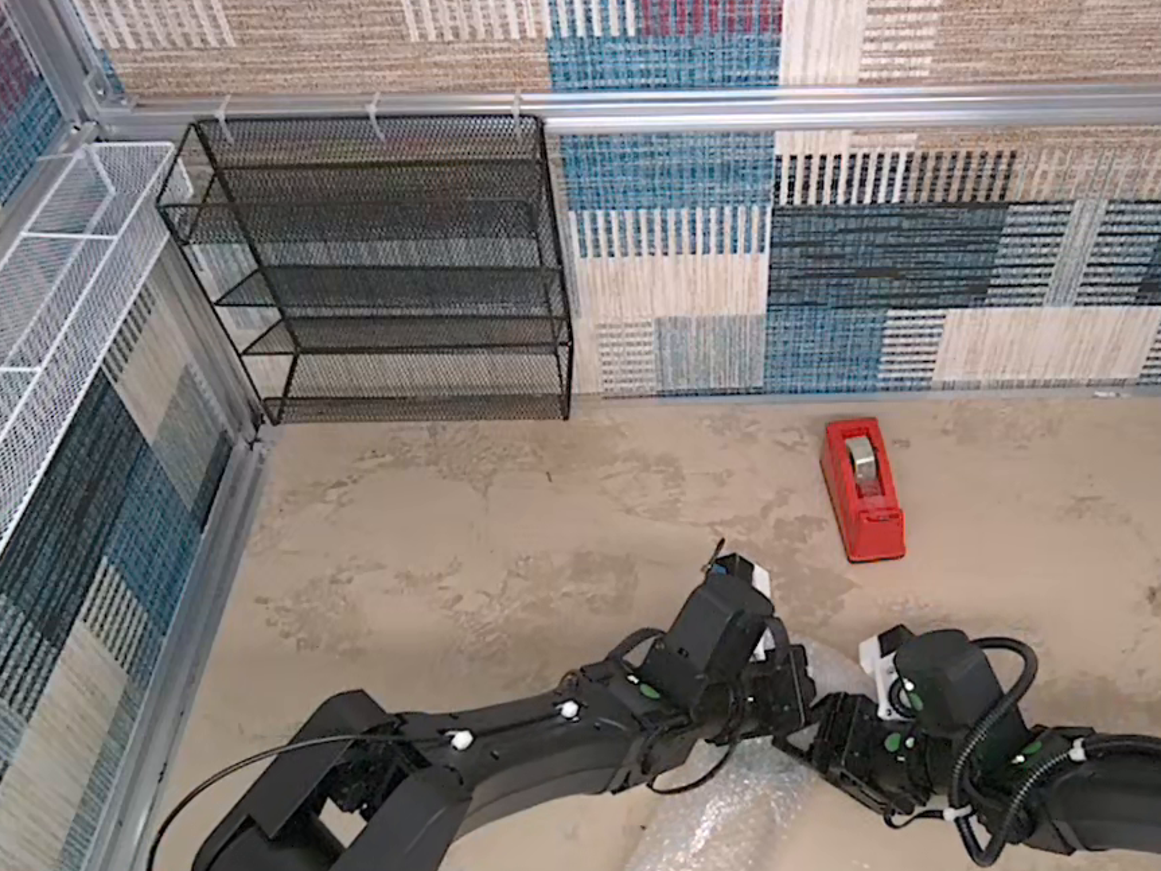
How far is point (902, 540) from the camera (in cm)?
108.1
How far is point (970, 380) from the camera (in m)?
1.273
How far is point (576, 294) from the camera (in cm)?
114.6
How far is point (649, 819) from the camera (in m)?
0.876
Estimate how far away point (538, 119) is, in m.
0.947
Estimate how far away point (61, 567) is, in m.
0.911
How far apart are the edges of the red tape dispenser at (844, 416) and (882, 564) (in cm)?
16.5
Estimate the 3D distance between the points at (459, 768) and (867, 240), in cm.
78.4
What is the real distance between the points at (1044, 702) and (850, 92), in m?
0.610
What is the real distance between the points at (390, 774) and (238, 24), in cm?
71.8
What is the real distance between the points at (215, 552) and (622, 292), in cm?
54.7
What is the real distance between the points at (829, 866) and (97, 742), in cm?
68.9
